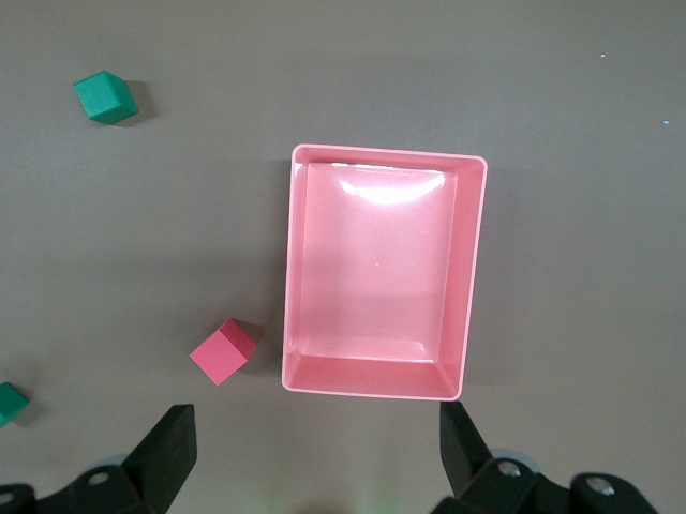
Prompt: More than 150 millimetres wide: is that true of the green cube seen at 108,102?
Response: Nope.

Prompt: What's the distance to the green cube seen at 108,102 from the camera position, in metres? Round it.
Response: 0.54 metres.

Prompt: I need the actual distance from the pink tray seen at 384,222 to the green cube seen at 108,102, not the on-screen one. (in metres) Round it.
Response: 0.41 metres.

